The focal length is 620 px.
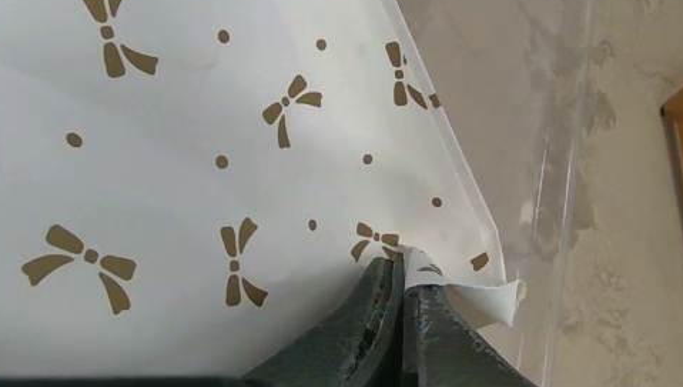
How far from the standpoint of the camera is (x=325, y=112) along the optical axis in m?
0.154

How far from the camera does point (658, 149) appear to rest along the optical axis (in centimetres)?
51.7

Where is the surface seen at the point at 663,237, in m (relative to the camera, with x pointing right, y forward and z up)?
(0.299, 0.535, -0.042)

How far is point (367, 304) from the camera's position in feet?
0.366

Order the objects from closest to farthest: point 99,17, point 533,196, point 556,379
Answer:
point 99,17 < point 533,196 < point 556,379

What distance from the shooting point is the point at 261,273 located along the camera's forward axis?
0.500 ft

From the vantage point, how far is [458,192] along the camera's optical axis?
146mm

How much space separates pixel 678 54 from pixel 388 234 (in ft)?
1.650

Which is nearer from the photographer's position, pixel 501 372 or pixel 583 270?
pixel 501 372

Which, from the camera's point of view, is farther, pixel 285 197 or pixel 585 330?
pixel 585 330

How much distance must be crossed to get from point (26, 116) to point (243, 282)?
0.192ft

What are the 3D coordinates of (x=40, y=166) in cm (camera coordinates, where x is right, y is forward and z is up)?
(-6.4, 14.2, 0.6)

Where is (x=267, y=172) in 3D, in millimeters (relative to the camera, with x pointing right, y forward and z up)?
(-17, 153, 5)

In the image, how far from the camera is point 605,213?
0.477 meters

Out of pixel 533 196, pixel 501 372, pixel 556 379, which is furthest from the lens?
pixel 556 379

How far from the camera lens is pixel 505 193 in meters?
0.408

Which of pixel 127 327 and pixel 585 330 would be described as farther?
pixel 585 330

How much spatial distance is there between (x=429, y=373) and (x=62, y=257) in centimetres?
9.5

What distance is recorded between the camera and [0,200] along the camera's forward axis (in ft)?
0.460

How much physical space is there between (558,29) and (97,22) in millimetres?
361

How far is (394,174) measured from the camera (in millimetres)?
151

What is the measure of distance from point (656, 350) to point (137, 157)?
0.544m

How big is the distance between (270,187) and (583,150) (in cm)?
36.5
